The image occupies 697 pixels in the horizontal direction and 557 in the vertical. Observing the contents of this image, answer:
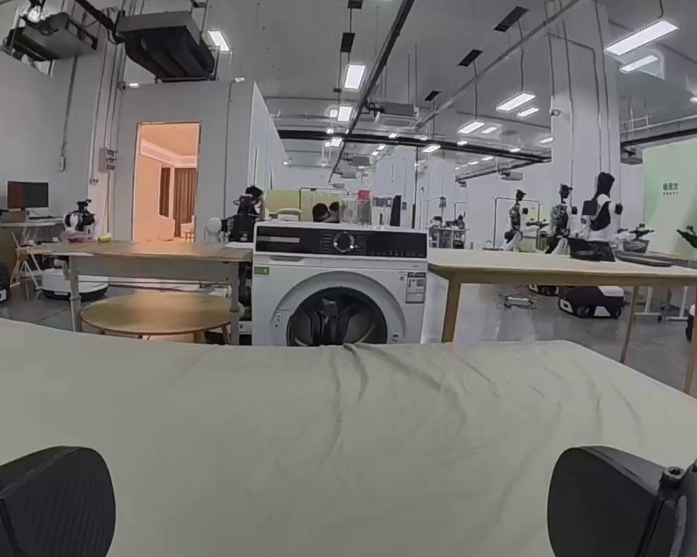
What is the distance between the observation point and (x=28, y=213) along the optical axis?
3.93 m

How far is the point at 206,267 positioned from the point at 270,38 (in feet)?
26.98

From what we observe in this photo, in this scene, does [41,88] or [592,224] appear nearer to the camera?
[592,224]

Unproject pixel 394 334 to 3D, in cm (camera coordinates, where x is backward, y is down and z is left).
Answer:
(-134.0, 19.4, -16.1)

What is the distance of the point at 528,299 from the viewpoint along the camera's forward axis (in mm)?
4407

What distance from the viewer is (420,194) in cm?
774.0

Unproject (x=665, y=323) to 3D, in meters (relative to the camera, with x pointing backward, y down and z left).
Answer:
(-3.302, 0.527, -3.432)

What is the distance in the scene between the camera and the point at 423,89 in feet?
28.09

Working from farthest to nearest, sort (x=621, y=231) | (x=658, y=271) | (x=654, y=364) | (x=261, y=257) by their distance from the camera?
(x=621, y=231), (x=654, y=364), (x=658, y=271), (x=261, y=257)

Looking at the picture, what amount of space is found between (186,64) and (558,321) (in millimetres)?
6024

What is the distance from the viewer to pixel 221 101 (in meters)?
5.72

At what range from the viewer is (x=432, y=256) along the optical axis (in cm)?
143.0

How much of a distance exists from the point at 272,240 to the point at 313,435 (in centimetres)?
82.9

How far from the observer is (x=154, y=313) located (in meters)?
1.58

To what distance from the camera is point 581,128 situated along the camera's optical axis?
5.49 m

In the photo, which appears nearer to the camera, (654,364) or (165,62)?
(654,364)

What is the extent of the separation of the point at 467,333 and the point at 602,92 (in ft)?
17.76

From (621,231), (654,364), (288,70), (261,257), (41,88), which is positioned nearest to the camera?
(261,257)

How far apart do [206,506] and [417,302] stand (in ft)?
3.50

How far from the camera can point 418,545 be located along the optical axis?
1.020 ft

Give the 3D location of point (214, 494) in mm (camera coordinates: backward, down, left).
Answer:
(-363, 235, 141)

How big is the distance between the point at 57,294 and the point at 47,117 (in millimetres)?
3442

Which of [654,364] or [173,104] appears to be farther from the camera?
[173,104]
